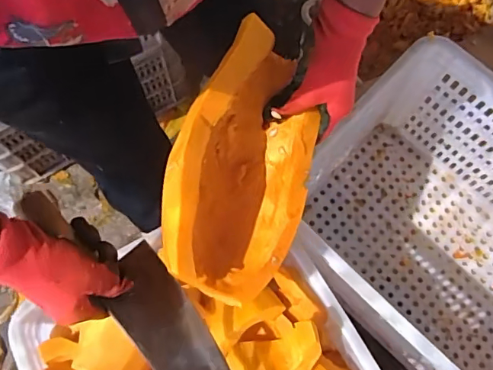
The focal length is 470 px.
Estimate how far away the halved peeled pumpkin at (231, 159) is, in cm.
47.0
